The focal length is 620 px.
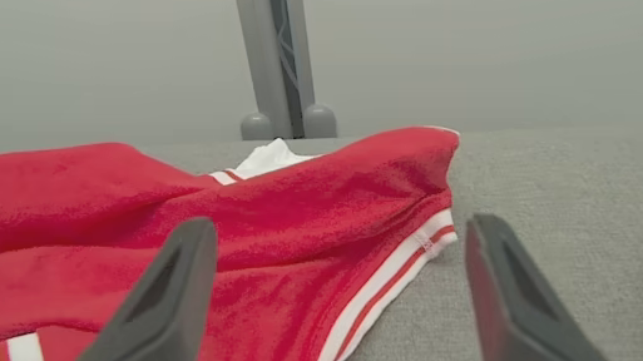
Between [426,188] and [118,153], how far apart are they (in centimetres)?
15.3

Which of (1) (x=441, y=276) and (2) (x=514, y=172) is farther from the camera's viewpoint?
(2) (x=514, y=172)

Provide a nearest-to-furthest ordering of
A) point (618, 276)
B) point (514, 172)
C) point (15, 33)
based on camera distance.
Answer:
point (618, 276) → point (514, 172) → point (15, 33)

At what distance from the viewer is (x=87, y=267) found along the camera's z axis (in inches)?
10.61

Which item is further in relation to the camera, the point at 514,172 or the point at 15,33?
the point at 15,33

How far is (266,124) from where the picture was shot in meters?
0.747

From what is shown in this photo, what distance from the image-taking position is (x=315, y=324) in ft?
0.819

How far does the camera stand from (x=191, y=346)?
86 millimetres

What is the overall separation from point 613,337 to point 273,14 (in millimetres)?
546

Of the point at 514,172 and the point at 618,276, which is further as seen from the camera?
the point at 514,172

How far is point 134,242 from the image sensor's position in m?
0.298

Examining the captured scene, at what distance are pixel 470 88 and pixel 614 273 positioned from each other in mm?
471

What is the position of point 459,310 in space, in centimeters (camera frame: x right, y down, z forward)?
(5.8, 5.5, 26.0)

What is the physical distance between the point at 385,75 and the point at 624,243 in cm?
46.0

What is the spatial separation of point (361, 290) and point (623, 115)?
22.35 inches

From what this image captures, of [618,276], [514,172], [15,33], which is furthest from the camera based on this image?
[15,33]

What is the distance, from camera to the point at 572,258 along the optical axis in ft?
0.925

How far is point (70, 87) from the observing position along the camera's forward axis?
0.743 m

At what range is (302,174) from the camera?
0.286 metres

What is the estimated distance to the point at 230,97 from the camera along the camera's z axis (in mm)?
736

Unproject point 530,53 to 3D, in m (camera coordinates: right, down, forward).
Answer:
(0.233, -0.142, 0.685)

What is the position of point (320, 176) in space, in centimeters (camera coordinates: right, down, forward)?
(-0.1, -0.2, 28.4)
